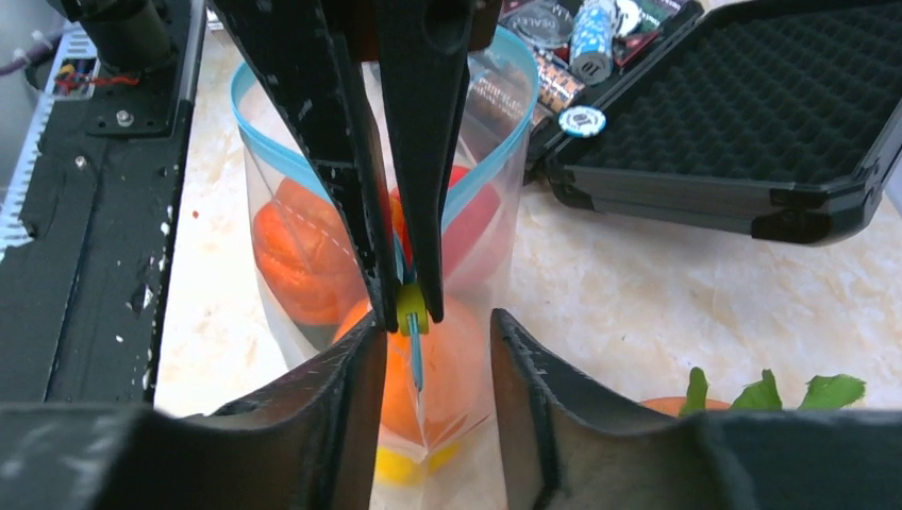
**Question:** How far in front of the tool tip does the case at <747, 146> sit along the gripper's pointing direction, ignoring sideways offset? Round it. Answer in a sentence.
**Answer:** For the fingertips to be even with the case at <747, 146>, the arm must advance 20 centimetres.

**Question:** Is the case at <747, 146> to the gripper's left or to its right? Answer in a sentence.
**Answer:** Horizontally, the case at <747, 146> is offset from the gripper to the right.

